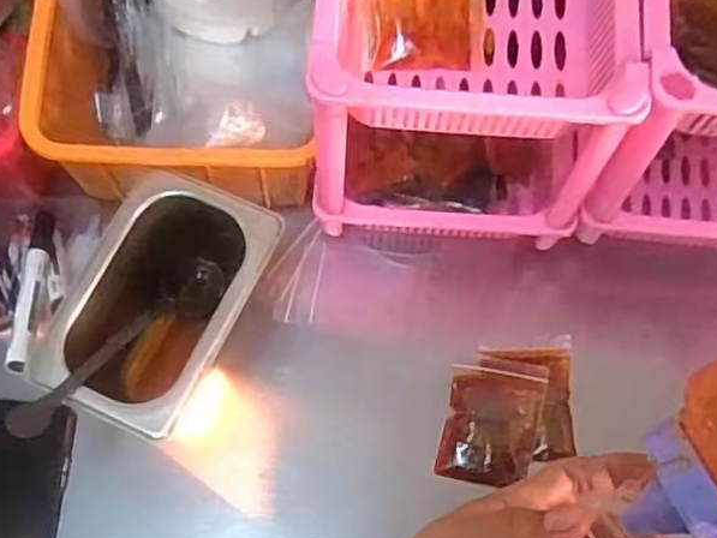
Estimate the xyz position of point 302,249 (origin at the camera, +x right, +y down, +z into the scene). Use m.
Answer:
(-0.048, -0.011, 0.623)

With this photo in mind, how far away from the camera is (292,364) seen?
0.584m

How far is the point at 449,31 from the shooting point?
539 mm

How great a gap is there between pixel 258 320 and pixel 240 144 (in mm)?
135

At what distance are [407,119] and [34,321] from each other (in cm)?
28.9

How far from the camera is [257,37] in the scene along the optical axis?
26.67 inches

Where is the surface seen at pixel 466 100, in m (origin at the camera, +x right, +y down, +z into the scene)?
(0.064, -0.097, 0.482)

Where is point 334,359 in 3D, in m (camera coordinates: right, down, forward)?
(-0.020, 0.075, 0.585)

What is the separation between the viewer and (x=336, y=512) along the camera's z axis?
0.537 meters

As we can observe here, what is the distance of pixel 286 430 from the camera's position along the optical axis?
563mm

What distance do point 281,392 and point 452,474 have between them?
5.75 inches

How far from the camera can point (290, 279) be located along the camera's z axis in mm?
610

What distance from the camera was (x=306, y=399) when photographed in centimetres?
57.4

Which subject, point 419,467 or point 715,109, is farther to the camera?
point 419,467

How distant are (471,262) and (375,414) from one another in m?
0.157

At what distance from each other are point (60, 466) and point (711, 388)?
447mm

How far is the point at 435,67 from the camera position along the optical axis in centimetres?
53.8

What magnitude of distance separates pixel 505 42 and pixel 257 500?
0.367 meters

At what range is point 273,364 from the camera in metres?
0.583

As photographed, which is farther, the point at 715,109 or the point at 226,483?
the point at 226,483
